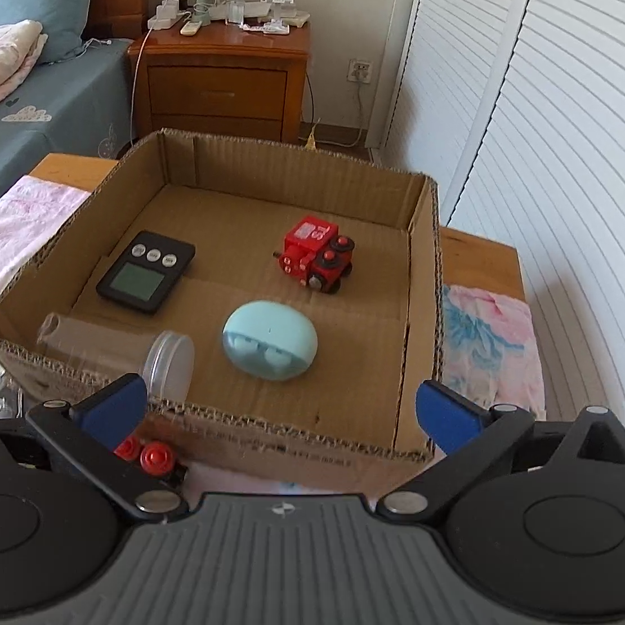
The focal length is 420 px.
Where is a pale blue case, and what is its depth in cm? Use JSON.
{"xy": [269, 339], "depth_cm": 25.4}
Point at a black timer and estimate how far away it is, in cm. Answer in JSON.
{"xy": [146, 272], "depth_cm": 29.8}
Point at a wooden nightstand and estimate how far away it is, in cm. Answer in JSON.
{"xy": [224, 77], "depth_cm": 99.9}
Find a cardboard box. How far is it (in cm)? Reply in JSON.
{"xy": [292, 438], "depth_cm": 17.2}
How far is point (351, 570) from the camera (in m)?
0.043
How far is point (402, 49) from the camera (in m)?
1.236
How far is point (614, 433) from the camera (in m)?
0.065
